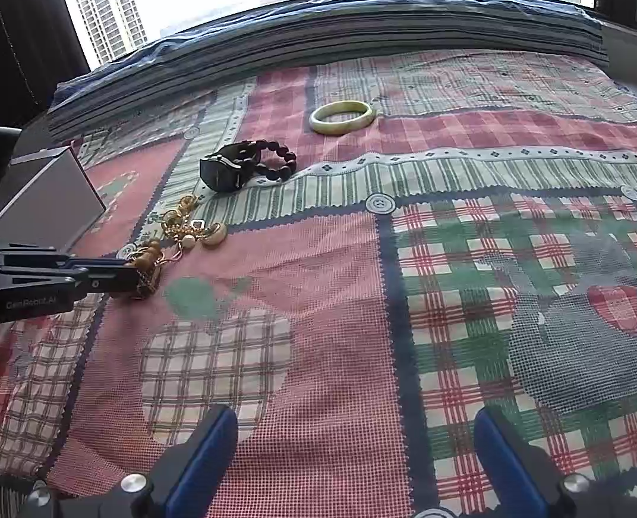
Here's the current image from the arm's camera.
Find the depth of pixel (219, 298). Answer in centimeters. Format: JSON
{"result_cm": 25.8}
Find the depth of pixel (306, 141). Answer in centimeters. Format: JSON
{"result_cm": 39.9}
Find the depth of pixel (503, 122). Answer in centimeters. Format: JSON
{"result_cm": 36.0}
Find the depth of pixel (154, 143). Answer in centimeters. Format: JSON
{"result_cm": 51.1}
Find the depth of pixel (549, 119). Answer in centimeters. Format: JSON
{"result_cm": 35.8}
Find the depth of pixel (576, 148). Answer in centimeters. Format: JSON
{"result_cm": 31.0}
